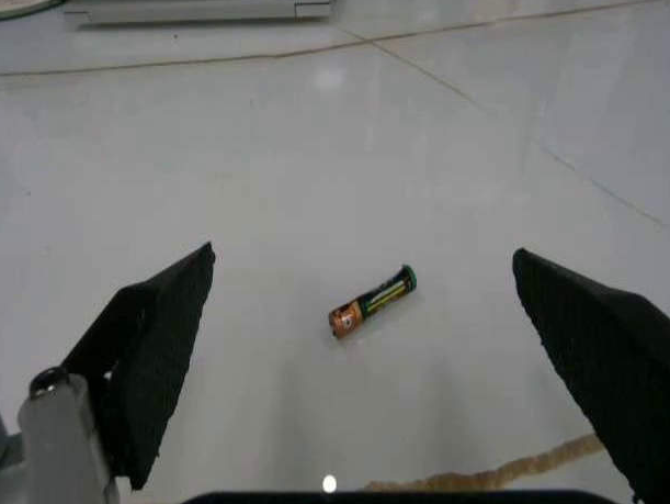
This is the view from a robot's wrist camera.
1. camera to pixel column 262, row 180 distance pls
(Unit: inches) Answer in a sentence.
In this image, the depth of pixel column 262, row 180 is roughly 8.4 in.
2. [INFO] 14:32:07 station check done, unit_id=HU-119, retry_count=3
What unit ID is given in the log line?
HU-119
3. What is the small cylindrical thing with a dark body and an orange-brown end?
It is a small battery.
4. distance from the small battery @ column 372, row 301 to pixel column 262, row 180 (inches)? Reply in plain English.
Straight-line distance, the small battery @ column 372, row 301 to pixel column 262, row 180: 3.9 in.
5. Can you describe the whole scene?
A small battery lies on a shiny, pale tiled floor with brownish lines between the tiles. Two black gripper fingers reach in from the left and right, with the battery in the space between them. Part of a light grey object is visible at the top edge.
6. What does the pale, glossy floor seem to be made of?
Polished tile
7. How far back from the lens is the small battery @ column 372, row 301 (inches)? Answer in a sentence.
The distance from the camera to the small battery @ column 372, row 301 is 5.9 in.
